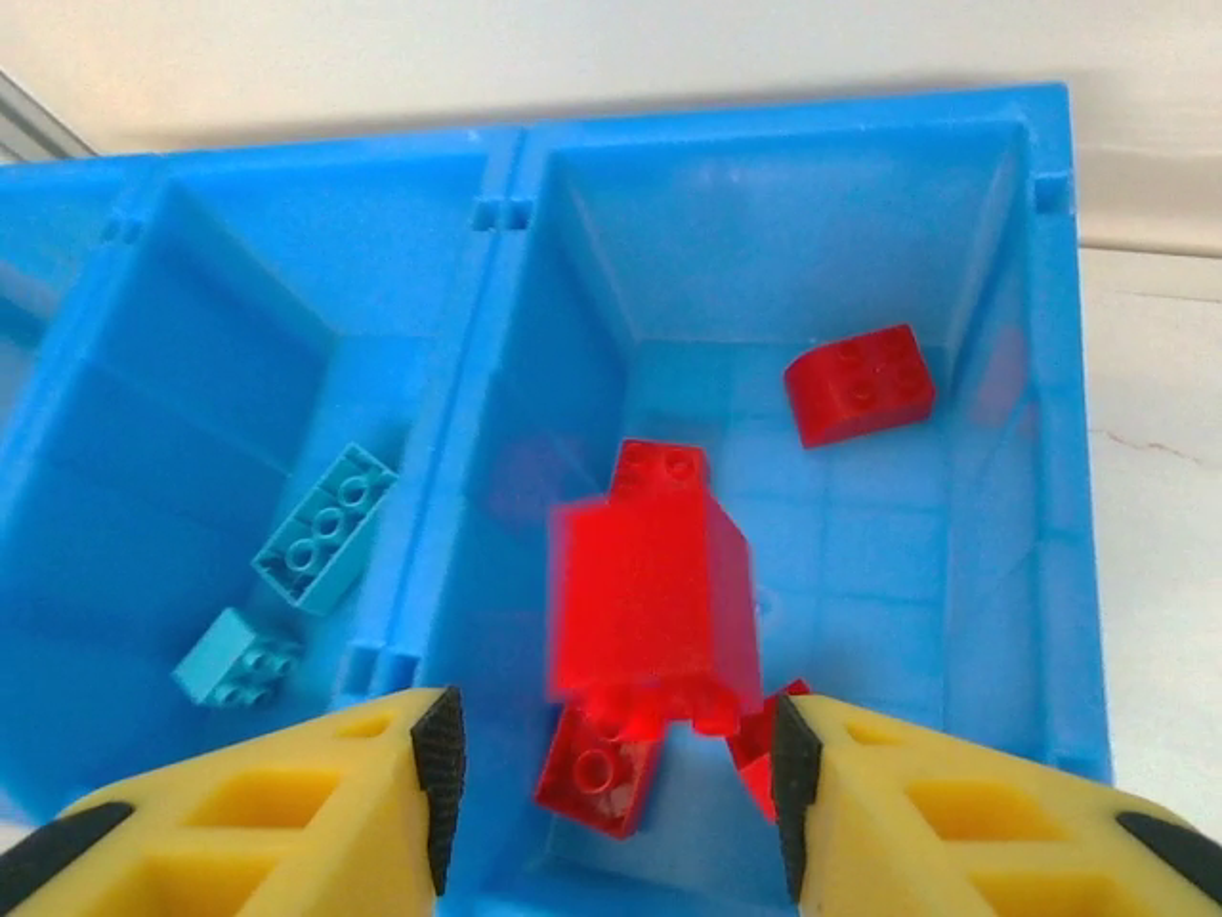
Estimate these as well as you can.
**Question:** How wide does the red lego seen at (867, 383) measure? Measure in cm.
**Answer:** From the image, the width of the red lego seen at (867, 383) is estimated at 3.4cm.

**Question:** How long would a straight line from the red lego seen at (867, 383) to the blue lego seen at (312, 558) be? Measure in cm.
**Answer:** Taking depth into account, the red lego seen at (867, 383) and the blue lego seen at (312, 558) are 22.3cm apart.

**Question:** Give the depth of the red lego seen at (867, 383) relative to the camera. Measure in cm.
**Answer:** The camera sees the red lego seen at (867, 383) at a depth of 26.8cm.

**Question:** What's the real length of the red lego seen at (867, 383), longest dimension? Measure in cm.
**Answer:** From one end to the other, the red lego seen at (867, 383) is roughly 4.9cm.

